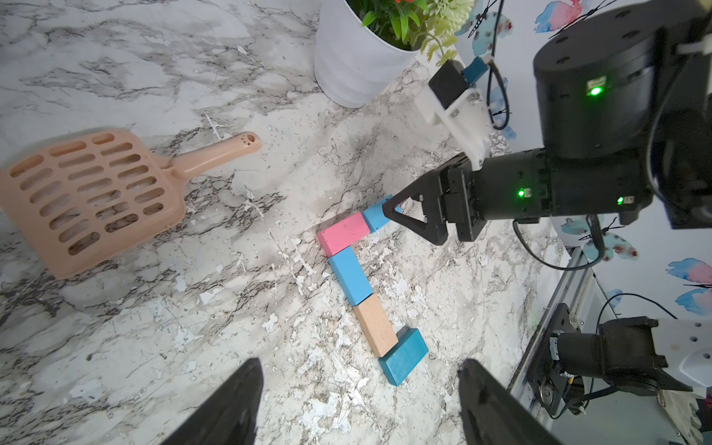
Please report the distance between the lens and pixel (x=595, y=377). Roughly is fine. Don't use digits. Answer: Thirty-seven centimetres
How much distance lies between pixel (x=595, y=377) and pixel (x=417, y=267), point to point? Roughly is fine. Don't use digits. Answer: Thirty-two centimetres
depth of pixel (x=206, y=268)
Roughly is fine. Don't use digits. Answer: Twenty-three centimetres
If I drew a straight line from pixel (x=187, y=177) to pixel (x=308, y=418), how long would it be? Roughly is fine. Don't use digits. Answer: Twenty-five centimetres
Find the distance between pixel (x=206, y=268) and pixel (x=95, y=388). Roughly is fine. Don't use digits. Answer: Ten centimetres
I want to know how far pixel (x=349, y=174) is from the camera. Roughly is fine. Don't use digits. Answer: Thirty-four centimetres
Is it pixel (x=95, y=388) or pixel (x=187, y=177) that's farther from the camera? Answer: Pixel (x=187, y=177)
